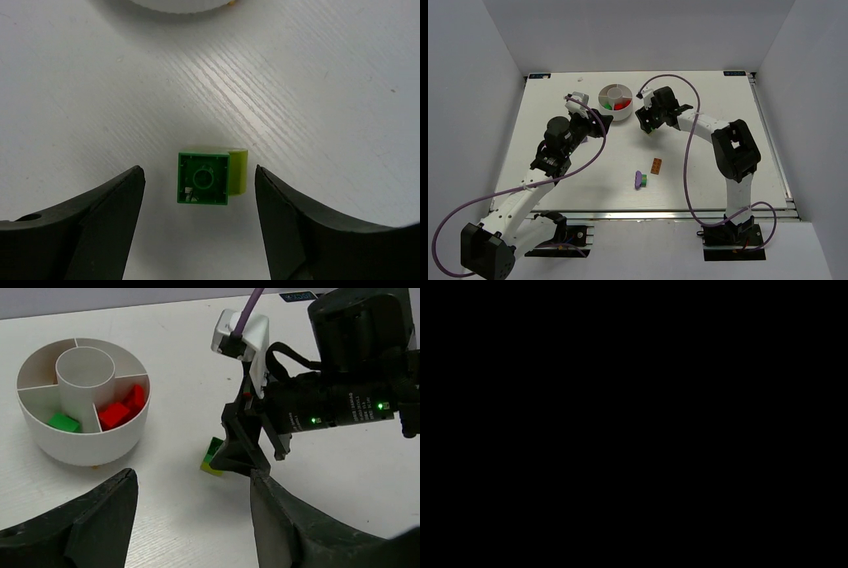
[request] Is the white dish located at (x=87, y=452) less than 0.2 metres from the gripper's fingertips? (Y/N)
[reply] N
